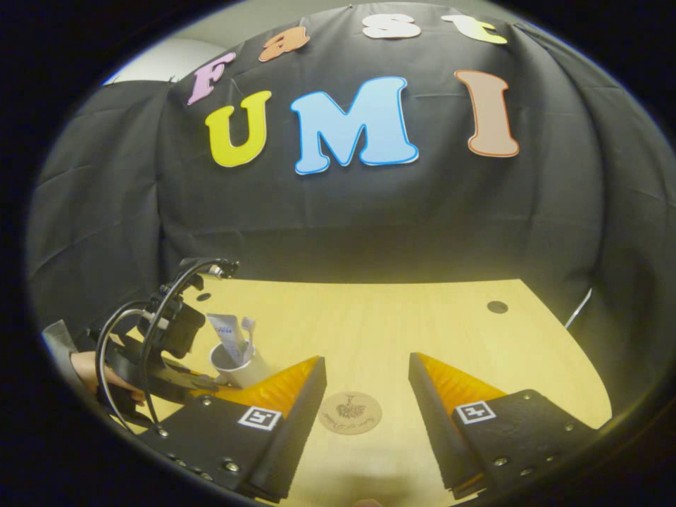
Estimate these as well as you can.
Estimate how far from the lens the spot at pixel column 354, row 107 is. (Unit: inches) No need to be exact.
about 19 in
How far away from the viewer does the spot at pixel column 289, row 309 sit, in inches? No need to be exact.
about 21 in
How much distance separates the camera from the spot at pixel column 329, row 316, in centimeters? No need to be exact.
about 48 cm
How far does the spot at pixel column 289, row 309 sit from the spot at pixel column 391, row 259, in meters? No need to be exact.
about 0.32 m
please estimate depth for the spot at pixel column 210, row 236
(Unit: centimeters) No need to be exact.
about 79 cm
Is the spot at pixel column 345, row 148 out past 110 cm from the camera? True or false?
false
